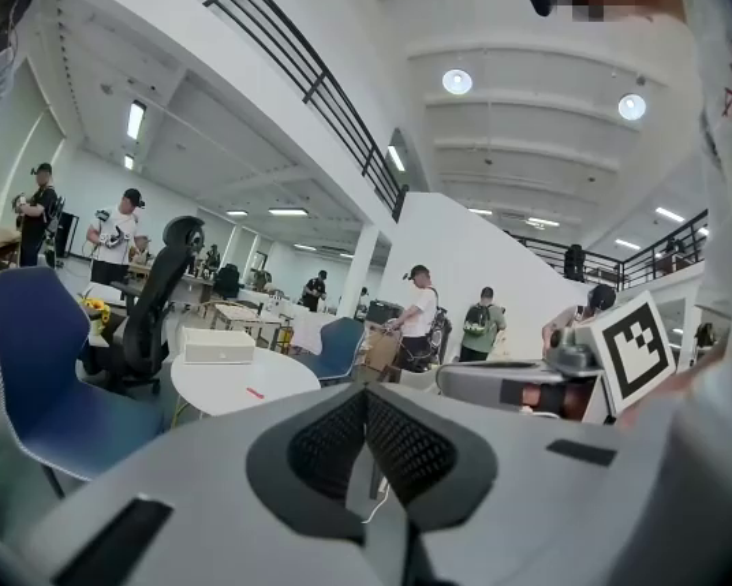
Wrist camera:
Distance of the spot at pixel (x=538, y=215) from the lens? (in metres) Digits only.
6.06

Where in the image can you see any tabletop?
(x=224, y=377)

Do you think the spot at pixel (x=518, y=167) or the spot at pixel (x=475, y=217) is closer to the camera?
spot at pixel (x=475, y=217)

